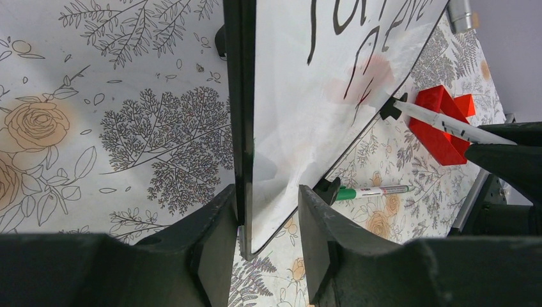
Input: An arrow in the image starts at the marker located at <347, 194> and ends at the red block located at <447, 147>. Ignoring vertical movement, which way does it point, left or right?
Output: right
Input: To set a cup at the far left of the pair in the image, next to which object should it go, the marker located at <347, 194> or the red block located at <447, 147>?
Output: the marker
Input: If the items were numbered upward starting from the bottom of the picture, which of the red block located at <447, 147> or the marker located at <347, 194> gets the larger number?
Output: the red block
